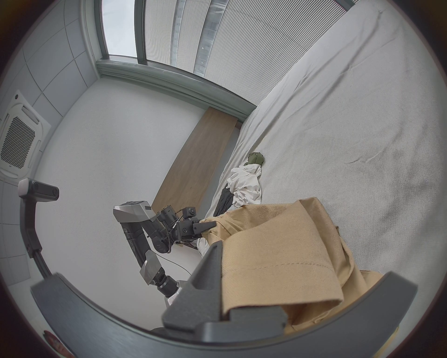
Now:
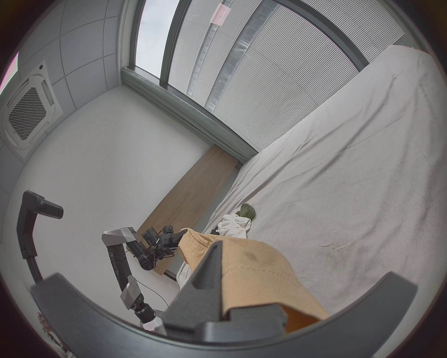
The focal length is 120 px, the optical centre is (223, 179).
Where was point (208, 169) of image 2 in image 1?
[208, 132]
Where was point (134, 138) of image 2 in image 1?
[127, 122]
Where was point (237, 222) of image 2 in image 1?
[245, 170]
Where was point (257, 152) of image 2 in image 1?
[255, 105]
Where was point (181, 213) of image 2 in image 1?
[189, 182]
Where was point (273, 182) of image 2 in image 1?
[278, 122]
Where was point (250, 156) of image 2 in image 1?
[249, 111]
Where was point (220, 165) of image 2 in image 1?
[219, 126]
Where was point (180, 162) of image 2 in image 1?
[178, 132]
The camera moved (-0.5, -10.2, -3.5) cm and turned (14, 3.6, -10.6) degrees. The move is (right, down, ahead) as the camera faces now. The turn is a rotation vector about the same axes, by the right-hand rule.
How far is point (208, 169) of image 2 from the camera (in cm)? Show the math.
In image 1: (208, 132)
Lens distortion: small
With the camera's turn undone = (208, 132) rotated by (-14, -3.6, 10.6) degrees = (207, 161)
Shift in y = 161 - 169 = -8 px, too small to triangulate
Estimated depth ≈ 137.2 cm
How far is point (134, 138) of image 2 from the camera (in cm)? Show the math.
In image 1: (127, 122)
Lens distortion: too large to triangulate
Estimated depth ≈ 119.0 cm
